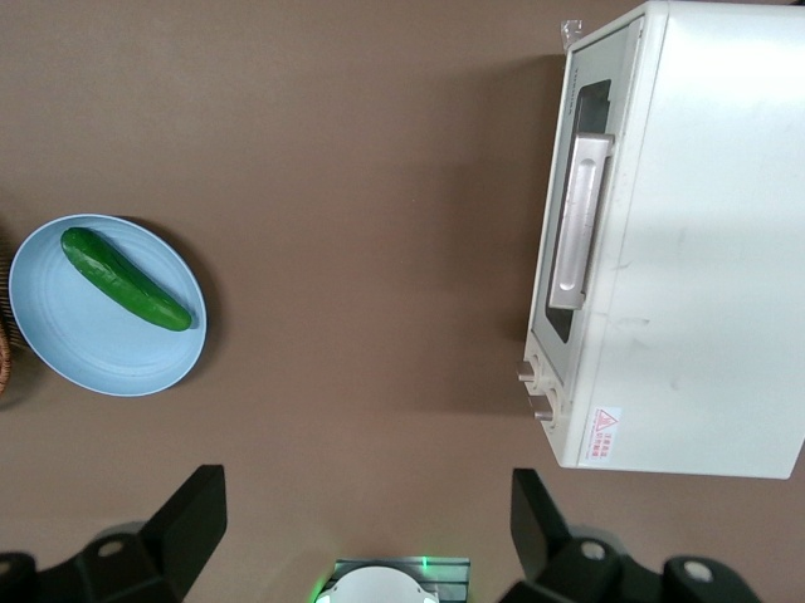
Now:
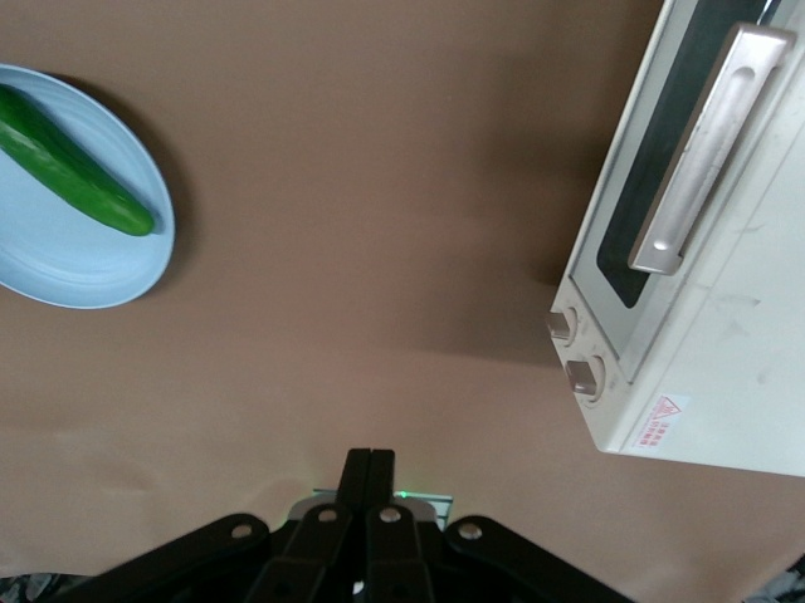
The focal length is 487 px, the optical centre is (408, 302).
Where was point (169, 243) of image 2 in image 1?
[202, 335]
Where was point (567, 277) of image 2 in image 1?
[530, 331]
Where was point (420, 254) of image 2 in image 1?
[407, 325]
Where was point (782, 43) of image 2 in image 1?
[606, 142]
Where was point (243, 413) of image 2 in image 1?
[267, 486]
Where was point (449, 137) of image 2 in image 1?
[417, 230]
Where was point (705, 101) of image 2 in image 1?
[568, 182]
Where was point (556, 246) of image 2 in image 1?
[519, 308]
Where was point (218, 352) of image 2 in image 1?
[244, 428]
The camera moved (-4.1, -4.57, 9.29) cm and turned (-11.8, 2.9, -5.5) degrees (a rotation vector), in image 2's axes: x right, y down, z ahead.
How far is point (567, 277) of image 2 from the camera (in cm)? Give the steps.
Match in image 1: (530, 331)
Lens distortion: small
Without the rotation = (530, 331) rotated by (11.8, -2.9, 5.5) degrees = (506, 241)
Parallax in x = 506 − 567 = -61 px
Pixels from centre = 506 − 408 = 98 px
Depth = (focal length × move right − pixels from centre × move ahead) ÷ parallax = (487 × (-4.1) − 98 × 9.29) ÷ (-61) = (-1996.7 − 910.42) ÷ (-61) = -2907.12 ÷ (-61) = 47.7 cm
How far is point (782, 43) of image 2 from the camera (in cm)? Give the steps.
Match in image 1: (606, 142)
Lens distortion: small
Without the rotation = (606, 142) rotated by (11.8, -2.9, 5.5) degrees = (615, 47)
Parallax in x = 615 − 782 = -167 px
Pixels from centre = 615 − 408 = 207 px
Depth = (focal length × move right − pixels from centre × move ahead) ÷ parallax = (487 × (-4.1) − 207 × 9.29) ÷ (-167) = (-1996.7 − 1923.03) ÷ (-167) = -3919.73 ÷ (-167) = 23.5 cm
